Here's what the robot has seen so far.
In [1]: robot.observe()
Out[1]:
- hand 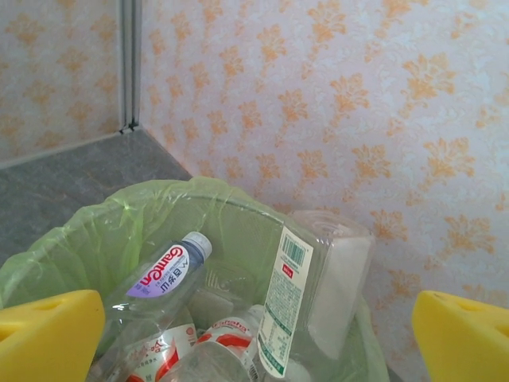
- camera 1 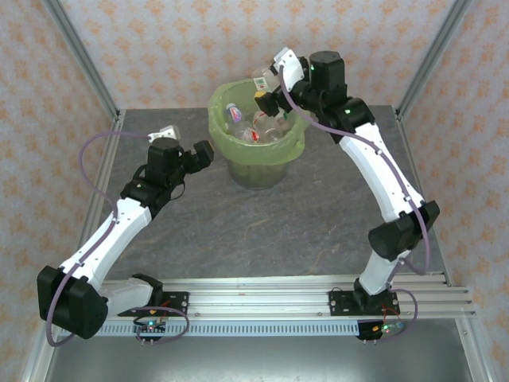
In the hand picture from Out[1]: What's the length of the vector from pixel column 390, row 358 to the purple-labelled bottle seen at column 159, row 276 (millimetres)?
447

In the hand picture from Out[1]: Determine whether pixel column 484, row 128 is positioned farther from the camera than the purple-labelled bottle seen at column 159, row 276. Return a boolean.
True

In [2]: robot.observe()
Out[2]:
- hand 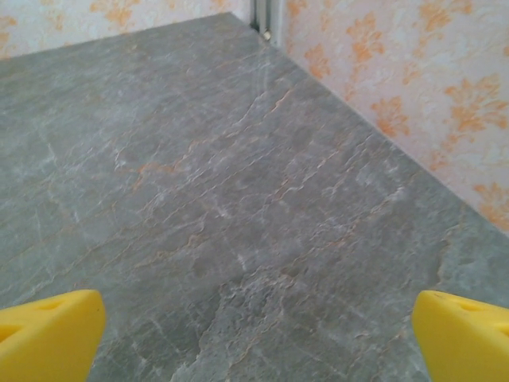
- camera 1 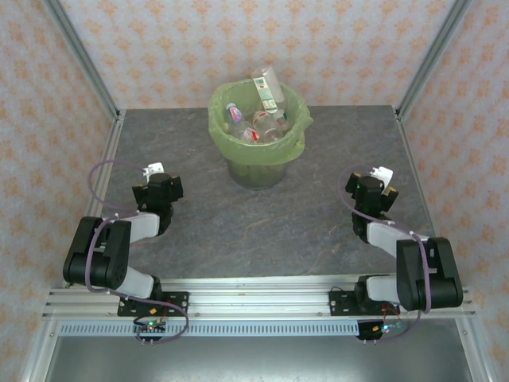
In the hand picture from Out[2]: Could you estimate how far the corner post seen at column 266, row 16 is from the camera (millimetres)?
463

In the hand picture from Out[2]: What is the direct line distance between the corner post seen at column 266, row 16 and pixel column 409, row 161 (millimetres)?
328

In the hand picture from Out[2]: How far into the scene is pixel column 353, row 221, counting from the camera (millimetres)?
225

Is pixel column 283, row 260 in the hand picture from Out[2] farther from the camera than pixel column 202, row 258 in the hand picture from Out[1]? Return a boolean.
False

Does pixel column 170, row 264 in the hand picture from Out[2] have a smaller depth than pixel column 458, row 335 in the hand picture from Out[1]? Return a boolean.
False

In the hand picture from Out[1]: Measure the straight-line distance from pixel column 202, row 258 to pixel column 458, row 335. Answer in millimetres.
260

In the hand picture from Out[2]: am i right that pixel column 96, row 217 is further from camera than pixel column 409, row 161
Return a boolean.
False

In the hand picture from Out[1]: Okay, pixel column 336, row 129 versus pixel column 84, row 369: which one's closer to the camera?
pixel column 84, row 369

